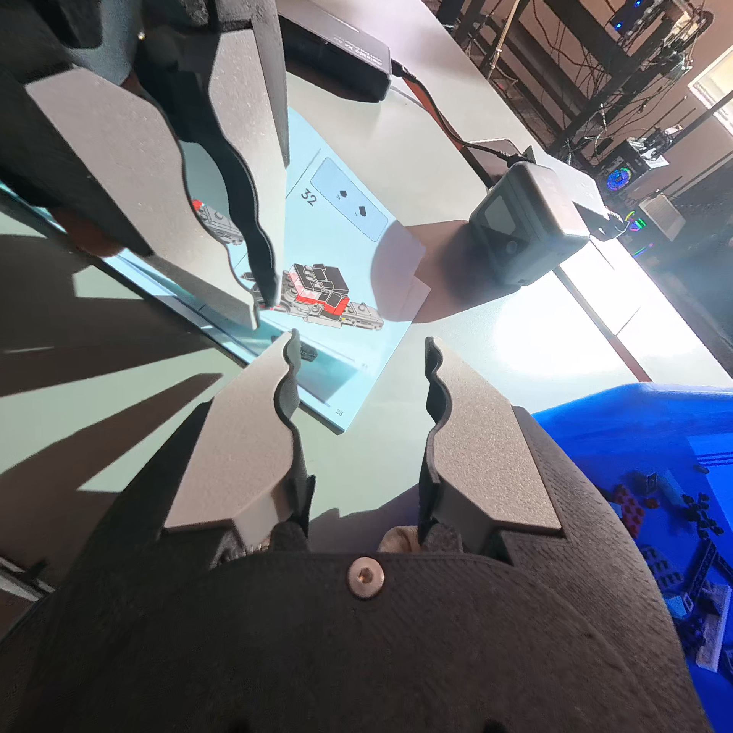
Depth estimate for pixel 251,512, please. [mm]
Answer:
roughly 64mm
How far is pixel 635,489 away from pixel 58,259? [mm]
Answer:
roughly 377mm
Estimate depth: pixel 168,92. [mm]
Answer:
roughly 101mm
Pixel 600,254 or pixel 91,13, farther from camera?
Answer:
pixel 600,254
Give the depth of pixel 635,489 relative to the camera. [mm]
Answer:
roughly 228mm
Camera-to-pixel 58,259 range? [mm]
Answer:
roughly 139mm
